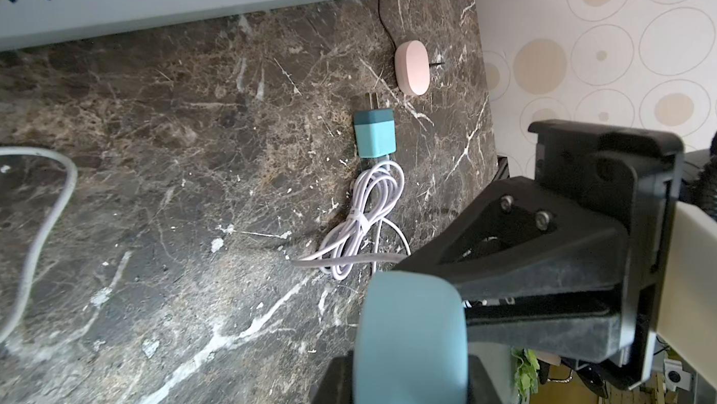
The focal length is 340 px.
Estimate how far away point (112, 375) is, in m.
0.183
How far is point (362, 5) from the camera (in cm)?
36.9
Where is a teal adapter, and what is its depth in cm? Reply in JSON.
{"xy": [373, 121], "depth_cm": 33.9}
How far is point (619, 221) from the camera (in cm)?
12.2
